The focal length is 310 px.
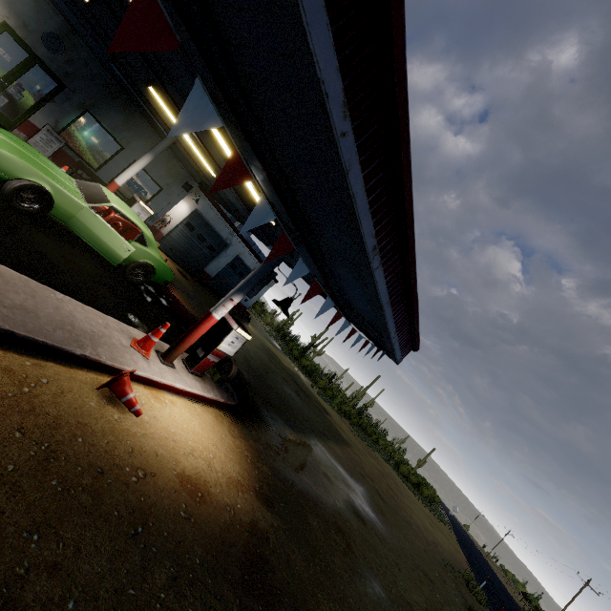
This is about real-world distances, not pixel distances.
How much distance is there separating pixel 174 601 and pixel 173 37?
4.42 metres

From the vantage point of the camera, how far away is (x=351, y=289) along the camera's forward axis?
7574 millimetres

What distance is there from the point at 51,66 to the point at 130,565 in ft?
48.5

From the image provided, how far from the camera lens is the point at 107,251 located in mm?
7688

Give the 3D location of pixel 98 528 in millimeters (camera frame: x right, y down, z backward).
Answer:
(-1887, 2035, -2789)

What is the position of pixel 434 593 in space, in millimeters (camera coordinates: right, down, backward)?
(4152, 9238, -9805)

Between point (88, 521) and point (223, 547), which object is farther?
point (223, 547)

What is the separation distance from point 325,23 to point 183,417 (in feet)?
19.1

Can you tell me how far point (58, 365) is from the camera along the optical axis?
4.06 m

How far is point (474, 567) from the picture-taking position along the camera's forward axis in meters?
25.5

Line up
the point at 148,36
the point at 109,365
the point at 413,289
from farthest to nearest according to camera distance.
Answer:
the point at 413,289
the point at 109,365
the point at 148,36

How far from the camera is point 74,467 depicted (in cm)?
309

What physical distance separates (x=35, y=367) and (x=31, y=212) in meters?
5.01

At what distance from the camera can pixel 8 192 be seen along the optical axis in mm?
6227

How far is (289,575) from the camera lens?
444cm

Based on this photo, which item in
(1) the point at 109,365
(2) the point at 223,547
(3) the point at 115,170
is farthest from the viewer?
(3) the point at 115,170

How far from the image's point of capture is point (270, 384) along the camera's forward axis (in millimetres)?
14383

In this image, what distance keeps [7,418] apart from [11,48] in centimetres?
1326

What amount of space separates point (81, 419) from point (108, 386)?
0.79m

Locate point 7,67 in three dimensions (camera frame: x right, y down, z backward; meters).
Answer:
(-9.68, -7.73, -9.91)

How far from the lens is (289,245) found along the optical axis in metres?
3.48

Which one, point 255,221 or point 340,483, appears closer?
point 255,221
